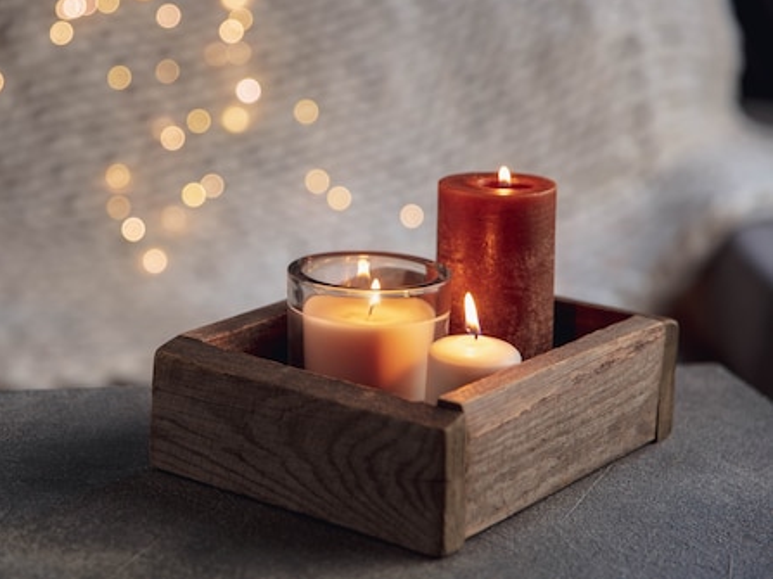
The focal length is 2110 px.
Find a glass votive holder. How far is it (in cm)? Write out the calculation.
Location: (367, 317)
Edge pixels: (287, 303), (447, 330)
Size in the image = √((447 - 287)² + (330 - 303)²) = 162 px
Physical size ≈ 9.1 cm
Depth = focal length · physical size / size in the image = 2110 · 9.1 / 162 = 118.5 cm
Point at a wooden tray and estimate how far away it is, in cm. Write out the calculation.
Location: (403, 439)
Edge pixels: (154, 434), (668, 413)
Size in the image = √((668 - 154)² + (434 - 413)²) = 514 px
Physical size ≈ 27.9 cm
Depth = focal length · physical size / size in the image = 2110 · 27.9 / 514 = 114.5 cm
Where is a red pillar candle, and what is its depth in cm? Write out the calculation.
Location: (502, 253)
Edge pixels: (481, 173), (528, 358)
Size in the image = √((528 - 481)² + (358 - 173)²) = 191 px
Physical size ≈ 11.1 cm
Depth = focal length · physical size / size in the image = 2110 · 11.1 / 191 = 122.6 cm
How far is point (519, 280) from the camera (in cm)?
122.7
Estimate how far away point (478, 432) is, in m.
1.11
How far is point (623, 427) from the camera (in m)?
1.23
